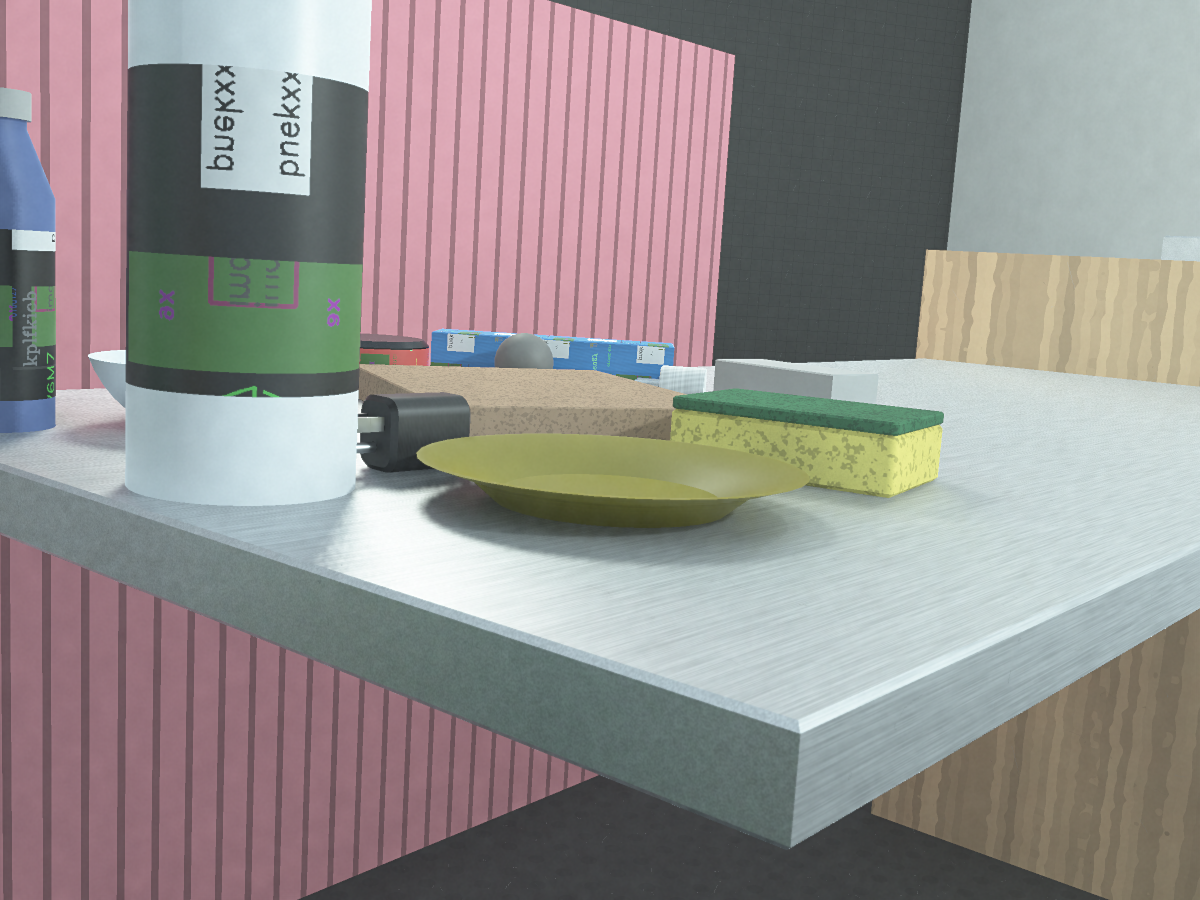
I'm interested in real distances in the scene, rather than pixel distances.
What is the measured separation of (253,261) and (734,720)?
259 mm

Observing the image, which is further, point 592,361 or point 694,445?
point 592,361

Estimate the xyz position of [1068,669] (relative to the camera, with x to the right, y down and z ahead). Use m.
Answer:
(0.148, 0.070, 0.398)

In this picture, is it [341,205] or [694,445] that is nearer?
[341,205]

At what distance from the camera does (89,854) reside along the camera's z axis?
1.210 metres

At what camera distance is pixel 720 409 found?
597 mm

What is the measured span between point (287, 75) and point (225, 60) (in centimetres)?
2.1

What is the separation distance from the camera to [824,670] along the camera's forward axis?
1.013 feet

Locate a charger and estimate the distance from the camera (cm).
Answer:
[679, 379], 89.3 cm

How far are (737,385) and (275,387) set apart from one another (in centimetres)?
41.0

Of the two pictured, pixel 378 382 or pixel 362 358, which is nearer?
pixel 378 382

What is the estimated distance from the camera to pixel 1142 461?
2.432 ft

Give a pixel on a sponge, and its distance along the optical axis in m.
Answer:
(819, 437), 0.573 m

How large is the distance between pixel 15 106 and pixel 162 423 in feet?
0.733

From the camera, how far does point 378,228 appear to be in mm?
1370

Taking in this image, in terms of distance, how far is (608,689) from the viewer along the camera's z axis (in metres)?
0.305

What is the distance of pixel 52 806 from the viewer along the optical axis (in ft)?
3.853

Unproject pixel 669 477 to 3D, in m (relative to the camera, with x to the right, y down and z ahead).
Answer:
(0.030, 0.012, 0.547)

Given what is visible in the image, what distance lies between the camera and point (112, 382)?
0.613 m
